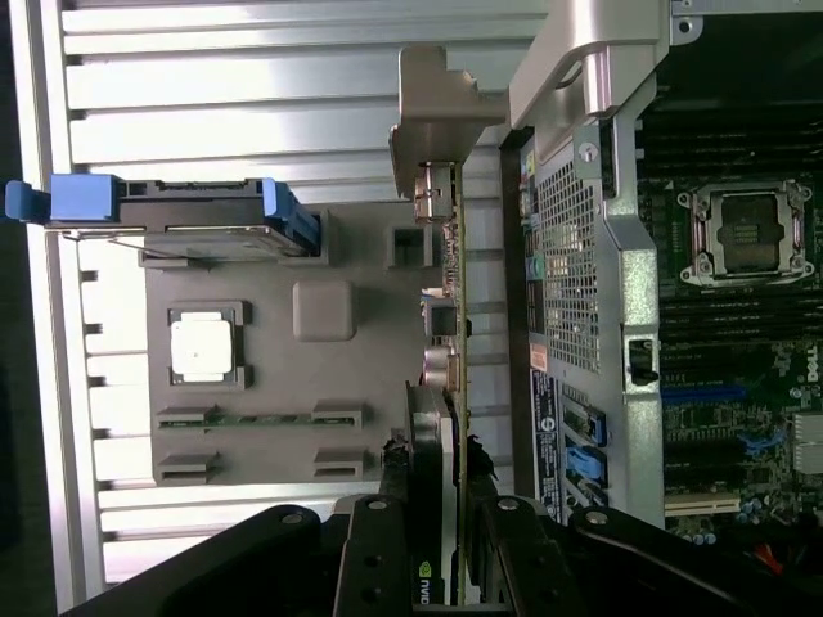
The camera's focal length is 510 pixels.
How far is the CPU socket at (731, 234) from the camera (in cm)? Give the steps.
Real span ≈ 8.4 cm
Opposite edges: (693, 236), (803, 231)
Apparent span = sqrt((803 - 693)^2 + (236 - 231)^2) = 110 px
Distance = focal length * real span / apparent span = 510 * 8.4 / 110 = 38.9 cm
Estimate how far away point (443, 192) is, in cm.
14.1
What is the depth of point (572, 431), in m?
0.353
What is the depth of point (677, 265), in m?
0.370
